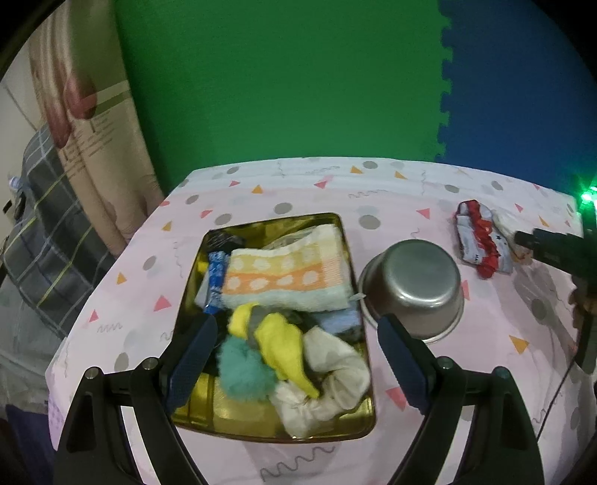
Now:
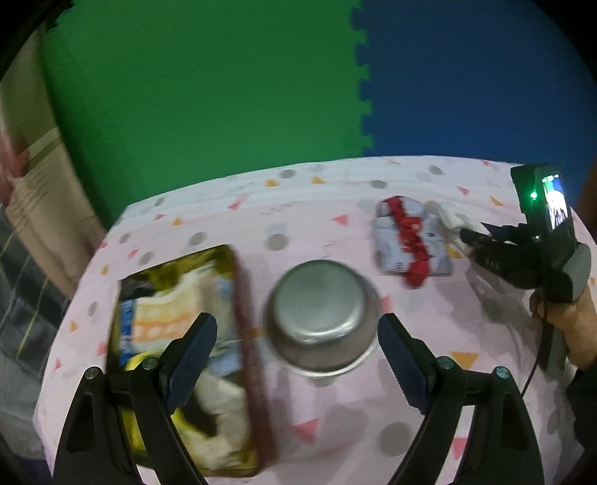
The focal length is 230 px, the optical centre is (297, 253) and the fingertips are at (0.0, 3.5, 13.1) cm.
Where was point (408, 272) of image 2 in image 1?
[481, 265]
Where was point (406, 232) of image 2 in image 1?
[480, 231]
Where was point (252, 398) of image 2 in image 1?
[367, 355]
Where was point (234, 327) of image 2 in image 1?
[352, 285]
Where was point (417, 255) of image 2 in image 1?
[489, 251]
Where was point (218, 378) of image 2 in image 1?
[332, 335]
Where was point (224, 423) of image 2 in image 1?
[339, 380]
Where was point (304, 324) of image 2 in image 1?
[410, 290]
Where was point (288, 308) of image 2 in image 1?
[396, 275]
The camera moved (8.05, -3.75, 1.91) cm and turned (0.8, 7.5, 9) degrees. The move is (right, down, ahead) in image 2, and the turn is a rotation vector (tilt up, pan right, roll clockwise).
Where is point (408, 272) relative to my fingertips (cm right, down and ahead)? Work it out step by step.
In image 1: (481, 265)
Lens distortion: too large to triangulate
Estimated depth ≈ 23.5 cm
Right of the camera ≈ 12.3 cm
Down from the camera ≈ 2.1 cm
Offset = (right, down, depth) - fingertips = (12.3, 2.1, 23.5) - (0.0, 3.5, 13.1) = (12.3, -1.4, 10.4) cm
If I closed now, would that point be between the fingertips? no
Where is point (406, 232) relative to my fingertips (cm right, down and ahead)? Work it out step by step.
In image 1: (480, 231)
Lens distortion: too large to triangulate
Estimated depth ≈ 25.9 cm
Right of the camera ≈ 13.4 cm
Down from the camera ≈ -2.6 cm
Offset = (right, down, depth) - fingertips = (13.4, -2.6, 25.9) - (0.0, 3.5, 13.1) = (13.4, -6.1, 12.8) cm
If I closed now, would that point be between the fingertips? no
